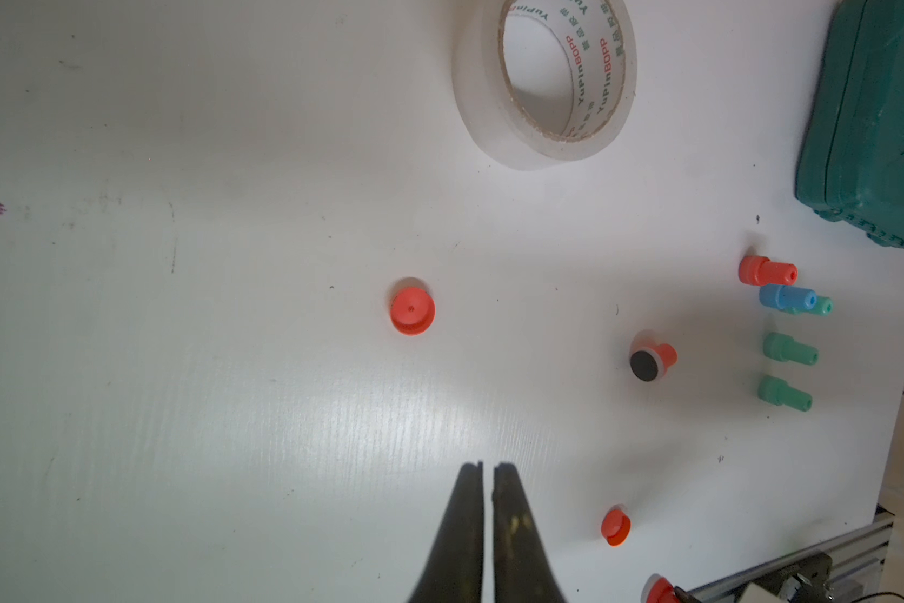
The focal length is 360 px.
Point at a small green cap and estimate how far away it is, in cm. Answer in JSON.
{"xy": [777, 392], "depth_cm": 36.8}
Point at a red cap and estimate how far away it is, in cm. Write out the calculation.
Position in the image: (413, 309)
Edges: (390, 311), (434, 311)
Apparent size = 434 − 390 = 44 px
Actual size ≈ 2.6 cm
Distance = focal length × actual size / apparent size = 360 × 2.6 / 44 = 21.3 cm
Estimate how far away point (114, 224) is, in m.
0.160
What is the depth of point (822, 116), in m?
0.341
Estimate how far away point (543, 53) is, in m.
0.232
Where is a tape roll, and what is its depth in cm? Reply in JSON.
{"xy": [543, 65], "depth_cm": 23.3}
